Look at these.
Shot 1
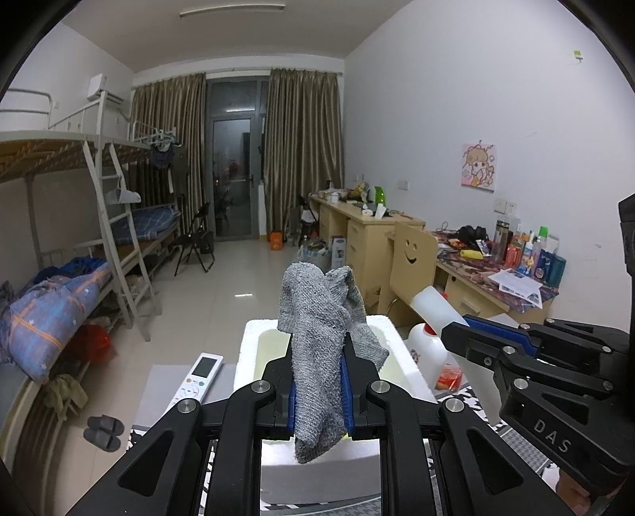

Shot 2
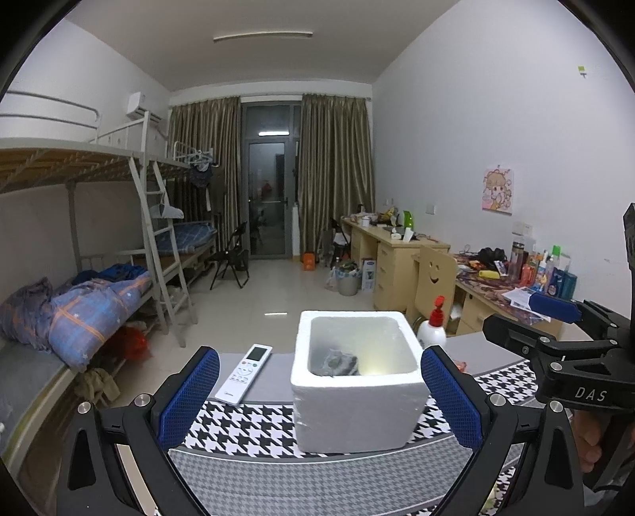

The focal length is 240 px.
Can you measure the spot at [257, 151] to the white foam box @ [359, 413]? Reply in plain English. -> Around 400.0 centimetres.
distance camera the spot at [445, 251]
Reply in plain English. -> Maybe 190.6 centimetres.
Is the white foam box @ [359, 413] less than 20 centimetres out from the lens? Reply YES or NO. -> NO
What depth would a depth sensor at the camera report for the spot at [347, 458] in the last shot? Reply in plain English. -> Somewhere near 29.2 centimetres.
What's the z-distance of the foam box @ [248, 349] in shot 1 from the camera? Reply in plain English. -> 23.4 centimetres from the camera.
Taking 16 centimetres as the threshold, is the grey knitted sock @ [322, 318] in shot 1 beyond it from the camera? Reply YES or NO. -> NO
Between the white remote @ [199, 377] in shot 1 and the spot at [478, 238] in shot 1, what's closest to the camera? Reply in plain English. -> The white remote @ [199, 377] in shot 1 is nearer.
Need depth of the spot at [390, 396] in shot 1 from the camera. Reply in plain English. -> Its depth is about 7.3 centimetres.
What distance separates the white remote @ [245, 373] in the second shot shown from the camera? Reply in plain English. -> 44.6 centimetres from the camera.
